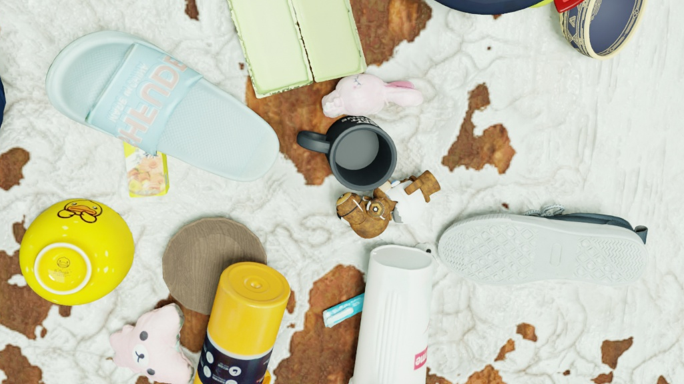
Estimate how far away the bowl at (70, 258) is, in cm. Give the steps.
Opposite edges: (19, 252), (134, 252)
Real size parallel to the image plane ≈ 12.5 cm
Apparent size = 134 - 19 = 115 px
Focal length ≈ 610 px
Depth = focal length · real size / apparent size = 610 · 12.5 / 115 = 66.3 cm
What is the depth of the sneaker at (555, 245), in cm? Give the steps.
Opposite edges: (437, 249), (647, 250)
Real size parallel to the image plane ≈ 24.6 cm
Apparent size = √((647 - 437)² + (250 - 249)²) = 210 px
Depth = focal length · real size / apparent size = 610 · 24.6 / 210 = 71.5 cm
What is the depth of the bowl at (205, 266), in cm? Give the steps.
Opposite edges: (170, 294), (246, 226)
Real size parallel to the image plane ≈ 11.7 cm
Apparent size = √((246 - 170)² + (294 - 226)²) = 102 px
Depth = focal length · real size / apparent size = 610 · 11.7 / 102 = 70.0 cm
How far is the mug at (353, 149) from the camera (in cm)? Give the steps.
Opposite edges: (306, 130), (372, 190)
Real size parallel to the image plane ≈ 9.7 cm
Apparent size = √((372 - 306)² + (190 - 130)²) = 89 px
Depth = focal length · real size / apparent size = 610 · 9.7 / 89 = 66.5 cm
